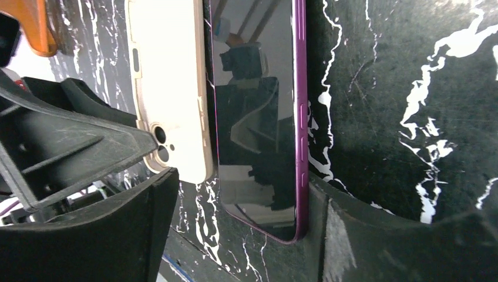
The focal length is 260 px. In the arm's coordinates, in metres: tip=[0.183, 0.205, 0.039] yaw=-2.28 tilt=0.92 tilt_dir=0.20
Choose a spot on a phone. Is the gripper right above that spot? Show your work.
Phone: at (258, 117)
Going straight down, the gripper lands at: (242, 170)
Error right in the picture ≈ 0.010 m
Error up in the picture ≈ 0.035 m
Picture right, in the arm's axes = (cos(yaw), sin(yaw)) = (cos(-2.28), sin(-2.28)) = (-0.651, -0.759)
Picture up, in the arm's axes = (-sin(yaw), cos(yaw)) = (0.759, -0.651)
Move = error right × picture right + error up × picture up = 0.010 × (-0.651, -0.759) + 0.035 × (0.759, -0.651) = (0.020, -0.030) m
Target = tip + move = (0.183, 0.205) + (0.020, -0.030) = (0.203, 0.175) m
Length of the move = √(0.020² + (-0.030)²) = 0.036 m
Lined up (within 0.02 m)? 0.036 ≥ 0.02, so no
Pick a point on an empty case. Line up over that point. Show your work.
Empty case: at (170, 88)
Going straight down, the gripper lands at: (242, 170)
Error right in the picture ≈ -0.091 m
Error up in the picture ≈ 0.039 m
Picture right, in the arm's axes = (cos(yaw), sin(yaw)) = (cos(-2.28), sin(-2.28)) = (-0.651, -0.759)
Picture up, in the arm's axes = (-sin(yaw), cos(yaw)) = (0.759, -0.651)
Move = error right × picture right + error up × picture up = -0.091 × (-0.651, -0.759) + 0.039 × (0.759, -0.651) = (0.089, 0.044) m
Target = tip + move = (0.183, 0.205) + (0.089, 0.044) = (0.272, 0.249) m
Length of the move = √(0.089² + 0.044²) = 0.099 m
Lined up before the move (within 0.02 m)? 0.099 ≥ 0.02, so no
